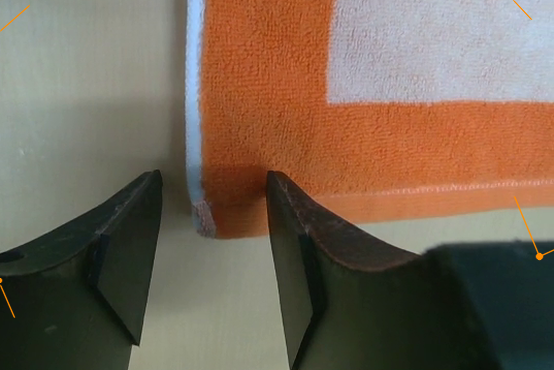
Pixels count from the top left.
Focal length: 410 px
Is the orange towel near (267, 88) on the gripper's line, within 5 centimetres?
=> yes
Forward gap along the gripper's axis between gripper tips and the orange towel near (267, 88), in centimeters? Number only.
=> 2.7
